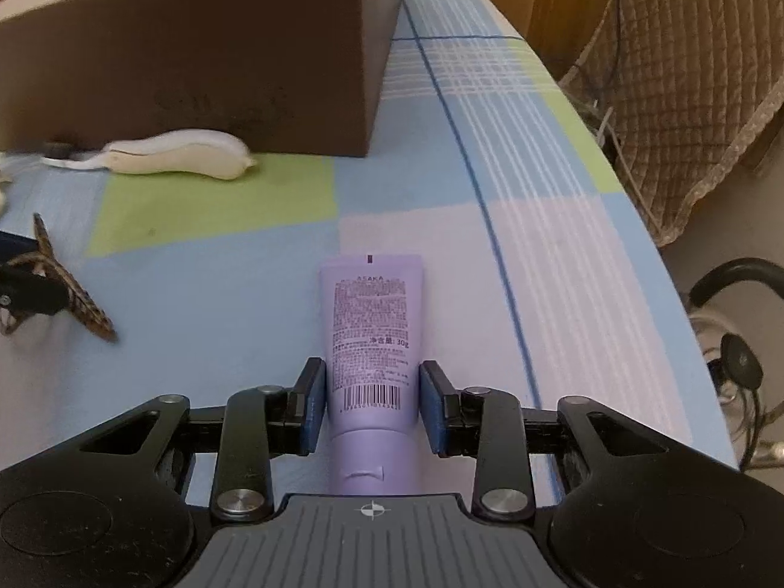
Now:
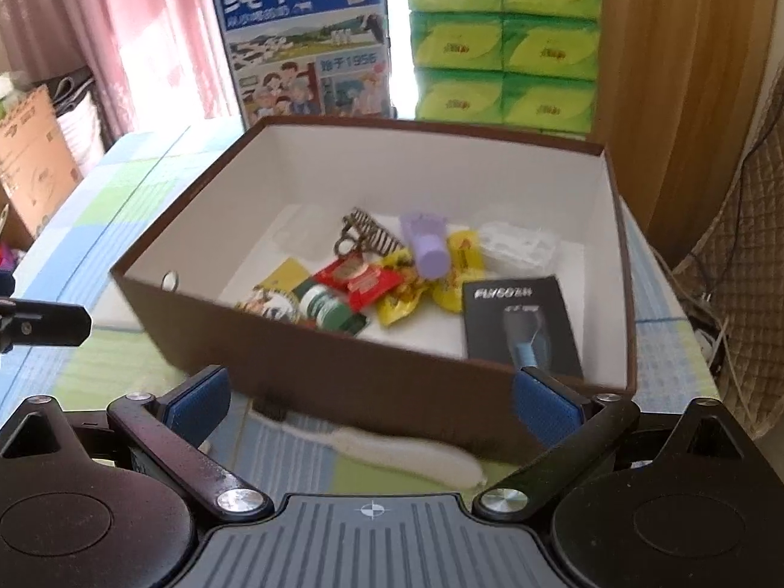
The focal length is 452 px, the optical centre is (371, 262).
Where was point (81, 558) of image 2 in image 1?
on the gripper
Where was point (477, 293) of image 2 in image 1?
hidden
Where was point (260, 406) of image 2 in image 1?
[49, 151]
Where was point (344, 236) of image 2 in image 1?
hidden
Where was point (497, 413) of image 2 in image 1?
[226, 47]
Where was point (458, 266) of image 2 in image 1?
hidden
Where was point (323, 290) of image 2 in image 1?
hidden
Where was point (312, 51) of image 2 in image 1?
out of view
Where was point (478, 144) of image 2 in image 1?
out of view
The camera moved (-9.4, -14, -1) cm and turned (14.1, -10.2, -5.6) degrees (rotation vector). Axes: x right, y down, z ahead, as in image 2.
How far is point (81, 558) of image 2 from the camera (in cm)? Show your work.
Match in image 1: it moves with the camera, so can't triangulate
Estimated depth ~ 3.8 cm
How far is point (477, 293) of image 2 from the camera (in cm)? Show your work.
Match in image 1: hidden, so can't triangulate
Estimated depth ~ 33.6 cm
